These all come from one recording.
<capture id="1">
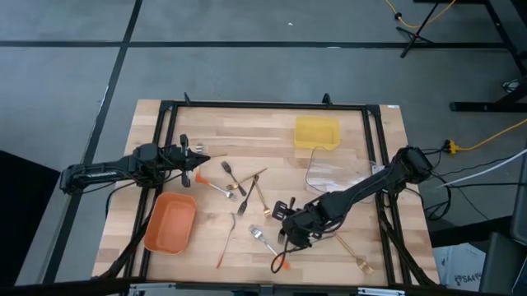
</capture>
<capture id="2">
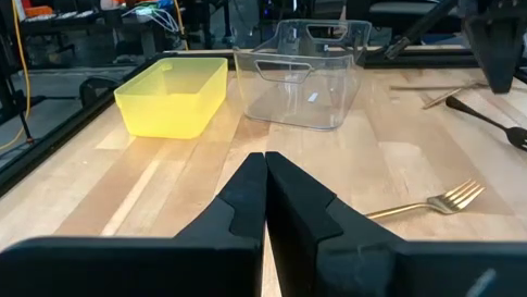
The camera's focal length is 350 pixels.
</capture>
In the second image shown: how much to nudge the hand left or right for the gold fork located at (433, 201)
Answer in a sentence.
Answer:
My estimate is 186 mm to the right.
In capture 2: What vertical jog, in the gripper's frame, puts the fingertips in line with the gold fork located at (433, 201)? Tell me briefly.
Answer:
About 147 mm down.
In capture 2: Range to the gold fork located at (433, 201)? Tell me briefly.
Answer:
Looks like 336 mm.
